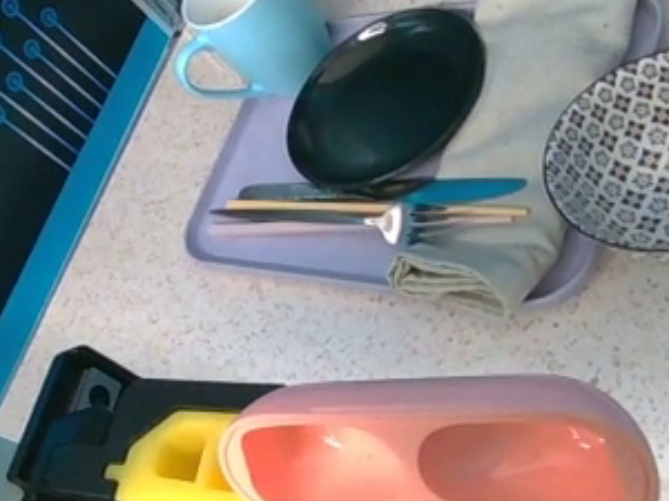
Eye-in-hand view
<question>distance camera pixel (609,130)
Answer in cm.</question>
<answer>~49.5 cm</answer>
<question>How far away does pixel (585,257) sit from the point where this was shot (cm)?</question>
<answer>~49.7 cm</answer>
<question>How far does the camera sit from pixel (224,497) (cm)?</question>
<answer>~14.8 cm</answer>
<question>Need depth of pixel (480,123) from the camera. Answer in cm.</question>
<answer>~56.4 cm</answer>
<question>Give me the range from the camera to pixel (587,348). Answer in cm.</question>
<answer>~48.1 cm</answer>
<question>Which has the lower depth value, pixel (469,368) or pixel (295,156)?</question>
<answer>Pixel (469,368)</answer>
